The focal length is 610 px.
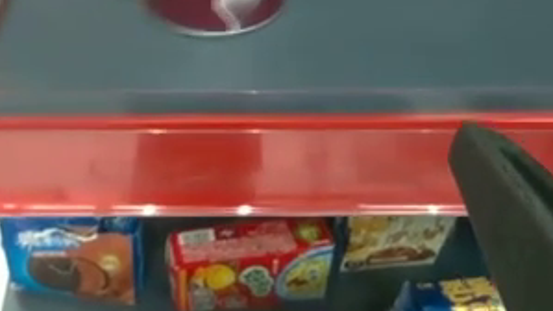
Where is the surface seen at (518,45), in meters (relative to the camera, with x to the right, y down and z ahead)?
(0.094, -0.043, 0.260)

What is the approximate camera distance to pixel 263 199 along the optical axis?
0.23 meters

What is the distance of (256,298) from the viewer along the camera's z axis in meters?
0.59

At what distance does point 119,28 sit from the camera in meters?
0.24

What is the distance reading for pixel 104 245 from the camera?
0.54 meters

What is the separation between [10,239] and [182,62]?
38.4 cm

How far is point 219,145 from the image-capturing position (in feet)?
0.73

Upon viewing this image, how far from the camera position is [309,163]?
9.12 inches

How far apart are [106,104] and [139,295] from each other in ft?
1.32

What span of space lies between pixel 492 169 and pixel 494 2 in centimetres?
18.1

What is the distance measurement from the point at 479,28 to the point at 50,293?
18.54 inches

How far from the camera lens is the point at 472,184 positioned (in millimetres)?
125

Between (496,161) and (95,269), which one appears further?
(95,269)

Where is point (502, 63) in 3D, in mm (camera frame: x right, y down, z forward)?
(85, -35, 251)

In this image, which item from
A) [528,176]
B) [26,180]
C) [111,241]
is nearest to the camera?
[528,176]

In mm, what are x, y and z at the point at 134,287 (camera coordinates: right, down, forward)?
(-138, 128, 569)

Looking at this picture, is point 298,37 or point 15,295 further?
point 15,295

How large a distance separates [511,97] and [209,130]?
0.11m

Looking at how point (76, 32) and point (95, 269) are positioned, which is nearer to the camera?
point (76, 32)

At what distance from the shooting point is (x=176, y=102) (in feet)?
0.73

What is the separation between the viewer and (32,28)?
0.24 m

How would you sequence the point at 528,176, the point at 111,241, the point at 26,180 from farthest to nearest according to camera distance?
the point at 111,241 > the point at 26,180 > the point at 528,176

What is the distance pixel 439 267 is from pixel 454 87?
44.0 centimetres
